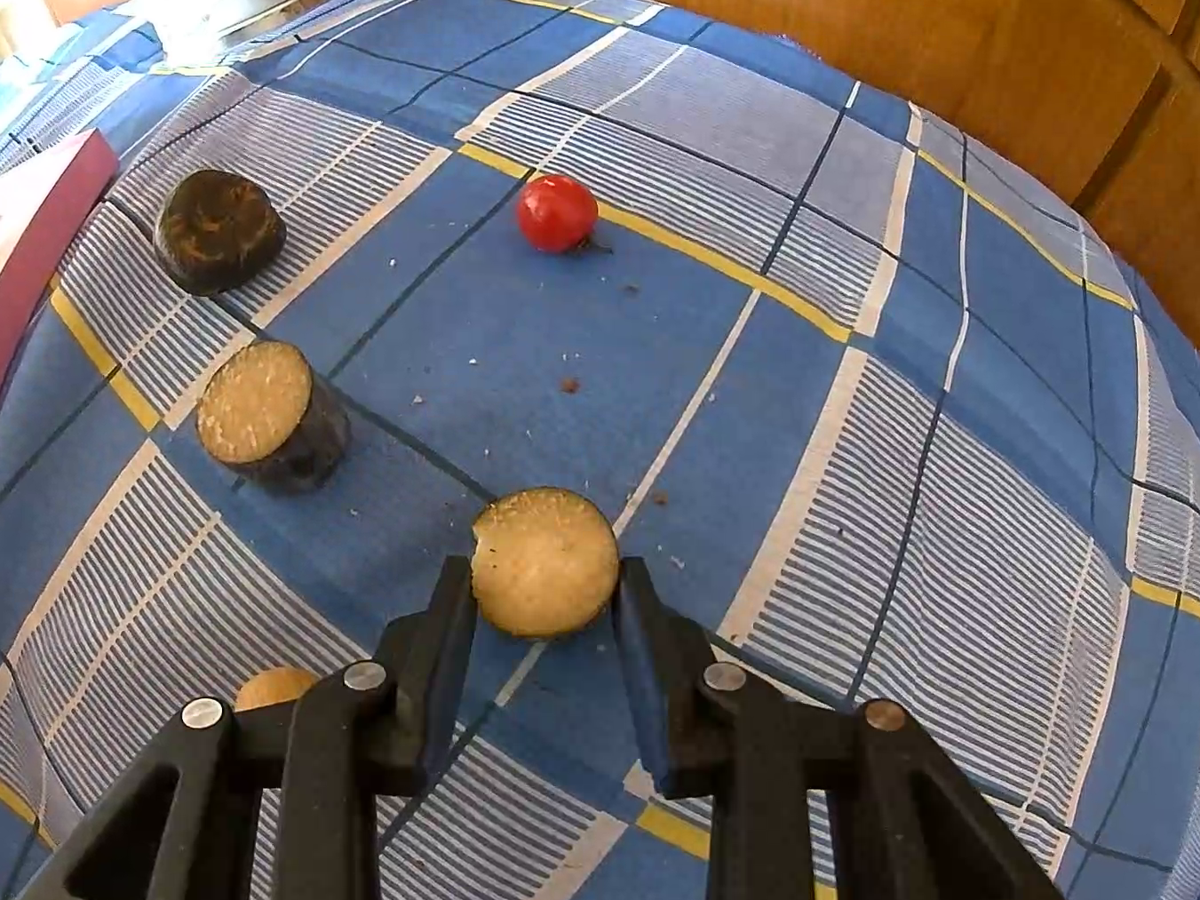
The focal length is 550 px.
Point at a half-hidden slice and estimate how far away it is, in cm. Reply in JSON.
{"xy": [543, 562], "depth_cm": 10.9}
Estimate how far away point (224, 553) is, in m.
0.132
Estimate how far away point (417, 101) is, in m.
0.214
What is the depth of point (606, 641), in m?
0.125
